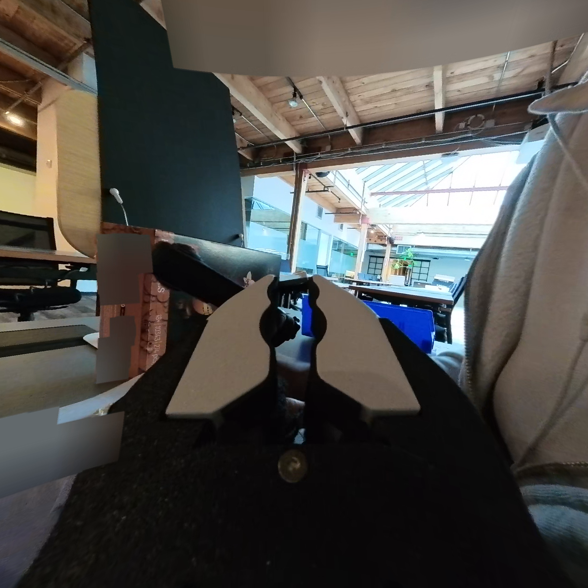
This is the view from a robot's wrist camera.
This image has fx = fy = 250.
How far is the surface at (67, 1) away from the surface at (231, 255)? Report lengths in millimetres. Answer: 4411
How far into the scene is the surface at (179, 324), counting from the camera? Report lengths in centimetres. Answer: 33.5
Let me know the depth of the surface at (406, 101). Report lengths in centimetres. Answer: 342.8
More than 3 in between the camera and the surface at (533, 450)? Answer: yes
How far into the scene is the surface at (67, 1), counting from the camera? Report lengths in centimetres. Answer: 261.7
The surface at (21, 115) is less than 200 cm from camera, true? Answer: no
